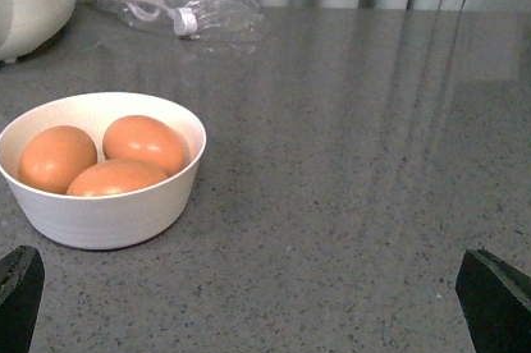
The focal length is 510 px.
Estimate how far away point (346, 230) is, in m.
0.298
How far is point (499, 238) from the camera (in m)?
0.294
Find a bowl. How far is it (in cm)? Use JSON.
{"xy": [110, 221], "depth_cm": 25.5}
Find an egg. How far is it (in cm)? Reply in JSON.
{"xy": [115, 177], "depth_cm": 26.4}
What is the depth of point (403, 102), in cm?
45.4
